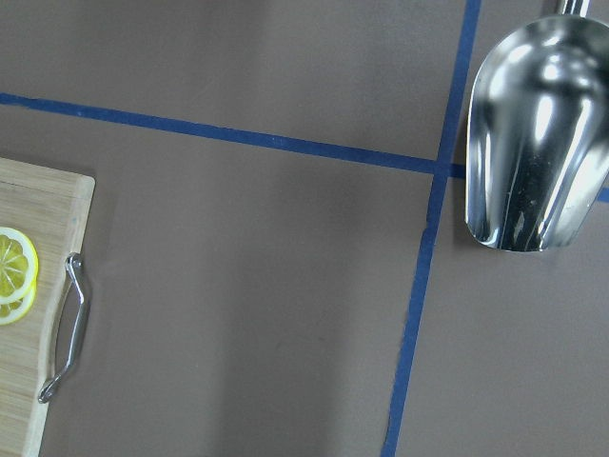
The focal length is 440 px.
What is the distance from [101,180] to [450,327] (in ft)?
0.958

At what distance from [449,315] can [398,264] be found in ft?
0.168

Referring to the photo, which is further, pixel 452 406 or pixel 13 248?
pixel 13 248

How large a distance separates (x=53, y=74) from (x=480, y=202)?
13.75 inches

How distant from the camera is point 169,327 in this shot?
1.126ft

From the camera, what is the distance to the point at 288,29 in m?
0.336

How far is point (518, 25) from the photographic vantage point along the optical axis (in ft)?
1.031

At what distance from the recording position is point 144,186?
349mm

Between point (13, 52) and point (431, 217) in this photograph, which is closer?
point (431, 217)

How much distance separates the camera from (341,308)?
1.070 ft

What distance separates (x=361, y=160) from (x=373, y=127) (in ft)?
0.086

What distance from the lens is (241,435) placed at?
334mm

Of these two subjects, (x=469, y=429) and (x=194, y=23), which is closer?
(x=469, y=429)

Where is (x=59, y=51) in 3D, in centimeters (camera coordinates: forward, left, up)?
(36.1, 20.3, 14.4)

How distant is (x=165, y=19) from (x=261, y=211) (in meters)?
0.173

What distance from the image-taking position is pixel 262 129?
337 mm

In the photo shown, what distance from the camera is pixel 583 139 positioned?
0.276 metres

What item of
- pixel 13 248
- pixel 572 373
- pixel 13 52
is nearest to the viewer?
pixel 572 373

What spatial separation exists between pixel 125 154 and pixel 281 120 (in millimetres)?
129

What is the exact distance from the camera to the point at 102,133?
0.354 m

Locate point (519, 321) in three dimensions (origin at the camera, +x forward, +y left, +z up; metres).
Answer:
(0.309, -0.150, -0.066)

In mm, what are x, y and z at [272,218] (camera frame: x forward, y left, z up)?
(335, 25, 6)

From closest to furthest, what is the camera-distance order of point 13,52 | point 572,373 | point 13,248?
point 572,373, point 13,248, point 13,52
